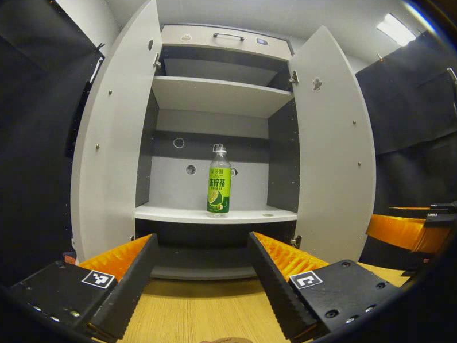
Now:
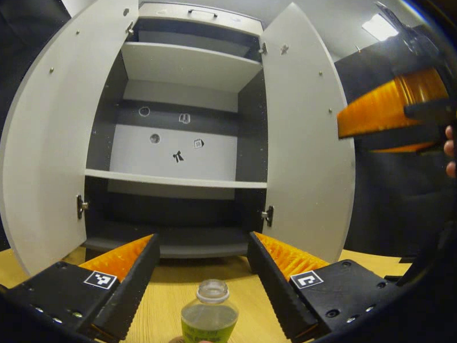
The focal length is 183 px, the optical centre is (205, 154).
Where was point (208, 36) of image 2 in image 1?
[235, 63]
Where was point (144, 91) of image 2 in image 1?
[175, 121]
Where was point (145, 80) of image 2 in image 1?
[175, 109]
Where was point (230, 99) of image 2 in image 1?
[260, 126]
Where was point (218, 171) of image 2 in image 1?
[251, 200]
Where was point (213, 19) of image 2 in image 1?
[240, 44]
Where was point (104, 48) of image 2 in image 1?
[139, 89]
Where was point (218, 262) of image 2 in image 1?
[249, 279]
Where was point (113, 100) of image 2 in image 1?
[148, 133]
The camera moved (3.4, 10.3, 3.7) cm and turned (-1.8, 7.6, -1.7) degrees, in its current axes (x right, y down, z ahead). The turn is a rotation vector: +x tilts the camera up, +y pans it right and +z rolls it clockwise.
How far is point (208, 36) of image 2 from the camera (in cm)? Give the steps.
In image 1: (235, 63)
Lens distortion: too large to triangulate
Depth: about 56.2 cm
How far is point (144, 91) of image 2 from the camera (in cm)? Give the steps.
In image 1: (175, 121)
Lens distortion: too large to triangulate
Depth: about 64.8 cm
